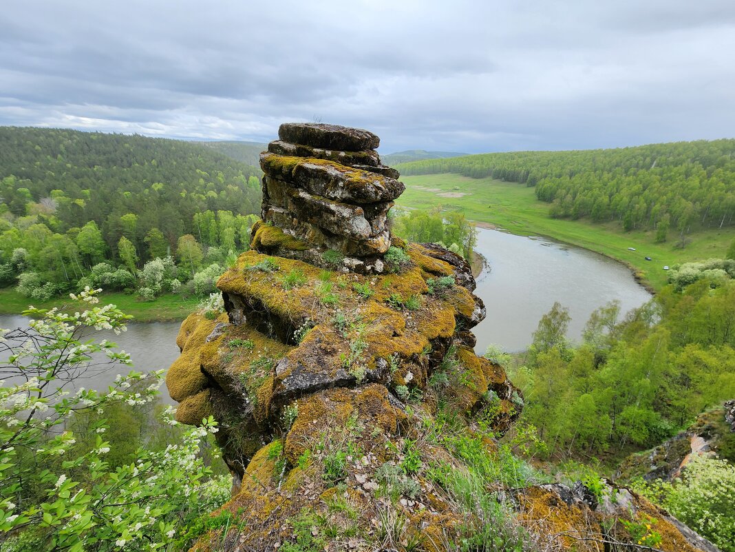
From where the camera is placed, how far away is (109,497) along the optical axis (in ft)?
15.8

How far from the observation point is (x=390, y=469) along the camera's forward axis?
542cm

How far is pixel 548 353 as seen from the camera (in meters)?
32.8

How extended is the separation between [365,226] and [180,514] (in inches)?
363

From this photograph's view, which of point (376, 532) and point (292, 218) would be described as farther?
point (292, 218)

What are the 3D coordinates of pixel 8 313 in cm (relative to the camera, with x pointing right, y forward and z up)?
(-5362, 4597, -555)

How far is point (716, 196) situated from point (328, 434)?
117m

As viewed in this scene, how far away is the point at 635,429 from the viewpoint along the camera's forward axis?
23938mm

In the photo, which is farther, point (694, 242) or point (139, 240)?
point (694, 242)

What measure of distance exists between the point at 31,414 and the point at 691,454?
79.6 feet

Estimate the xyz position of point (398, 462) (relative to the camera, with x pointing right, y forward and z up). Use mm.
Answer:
(580, 5703, -3444)

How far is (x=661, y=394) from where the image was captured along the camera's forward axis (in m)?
26.3

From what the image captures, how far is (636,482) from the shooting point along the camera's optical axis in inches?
489

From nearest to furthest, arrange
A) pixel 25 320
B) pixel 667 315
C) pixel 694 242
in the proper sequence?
pixel 667 315
pixel 25 320
pixel 694 242

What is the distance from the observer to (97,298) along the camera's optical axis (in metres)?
4.96

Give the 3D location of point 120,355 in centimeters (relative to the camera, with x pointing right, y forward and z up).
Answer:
(-416, 518, -133)

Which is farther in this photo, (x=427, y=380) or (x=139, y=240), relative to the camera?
(x=139, y=240)

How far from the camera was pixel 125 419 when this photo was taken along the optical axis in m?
19.8

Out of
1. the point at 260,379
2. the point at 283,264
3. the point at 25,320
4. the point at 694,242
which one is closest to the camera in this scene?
the point at 260,379

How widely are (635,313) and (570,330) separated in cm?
716

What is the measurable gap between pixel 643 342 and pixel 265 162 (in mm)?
33695

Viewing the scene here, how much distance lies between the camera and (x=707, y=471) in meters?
12.1

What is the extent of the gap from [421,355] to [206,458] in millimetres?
23378
